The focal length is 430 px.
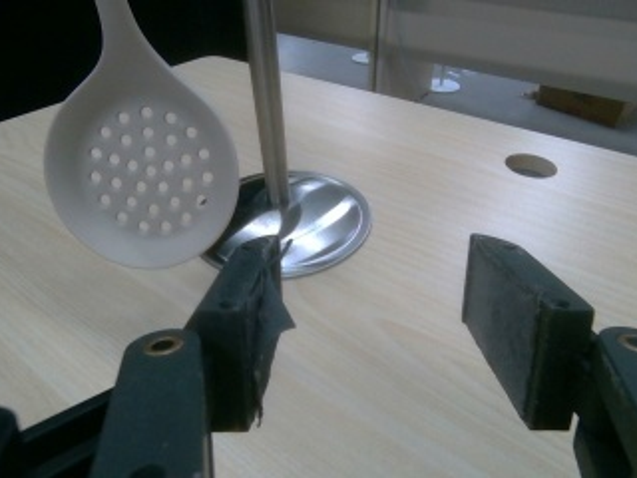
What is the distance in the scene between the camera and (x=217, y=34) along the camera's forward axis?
1.400m

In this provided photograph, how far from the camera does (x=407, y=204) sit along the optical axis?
37.3cm

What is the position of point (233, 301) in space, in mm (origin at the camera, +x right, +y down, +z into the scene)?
(-14, 11, 74)

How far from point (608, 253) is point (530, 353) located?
11.98 inches

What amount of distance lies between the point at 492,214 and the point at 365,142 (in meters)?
0.166

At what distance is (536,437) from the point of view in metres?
0.213

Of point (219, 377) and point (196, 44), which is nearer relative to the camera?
point (219, 377)

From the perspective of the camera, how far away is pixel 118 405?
56 millimetres

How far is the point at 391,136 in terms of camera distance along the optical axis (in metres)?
0.475

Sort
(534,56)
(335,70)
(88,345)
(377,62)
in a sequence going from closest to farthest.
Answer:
(88,345)
(534,56)
(377,62)
(335,70)

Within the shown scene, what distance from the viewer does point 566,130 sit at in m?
1.847

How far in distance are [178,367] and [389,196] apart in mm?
336

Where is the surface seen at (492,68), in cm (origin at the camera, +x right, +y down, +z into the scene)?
(61.0, -59.6, 148.3)

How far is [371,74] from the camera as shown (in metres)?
1.765

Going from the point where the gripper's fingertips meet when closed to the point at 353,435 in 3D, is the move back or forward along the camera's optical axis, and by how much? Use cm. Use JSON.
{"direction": "forward", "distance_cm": 10.6}

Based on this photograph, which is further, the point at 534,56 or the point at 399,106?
the point at 534,56

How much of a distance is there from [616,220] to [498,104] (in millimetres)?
1944

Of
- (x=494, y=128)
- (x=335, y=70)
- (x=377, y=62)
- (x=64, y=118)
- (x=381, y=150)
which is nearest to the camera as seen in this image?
(x=64, y=118)

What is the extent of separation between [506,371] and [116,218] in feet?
0.728

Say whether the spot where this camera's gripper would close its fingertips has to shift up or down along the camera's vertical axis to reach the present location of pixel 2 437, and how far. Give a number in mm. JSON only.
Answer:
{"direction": "down", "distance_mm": 17}

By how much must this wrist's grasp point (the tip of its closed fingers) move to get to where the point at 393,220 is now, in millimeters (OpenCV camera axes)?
(49, -22, 245)

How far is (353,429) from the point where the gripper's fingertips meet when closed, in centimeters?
14.2

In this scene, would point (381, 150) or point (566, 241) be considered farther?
point (381, 150)

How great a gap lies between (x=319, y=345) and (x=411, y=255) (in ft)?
0.342

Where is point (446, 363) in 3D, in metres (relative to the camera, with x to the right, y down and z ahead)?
(0.075, 0.072, 0.249)

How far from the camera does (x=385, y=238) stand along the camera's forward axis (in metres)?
0.339

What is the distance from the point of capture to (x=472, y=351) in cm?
25.4
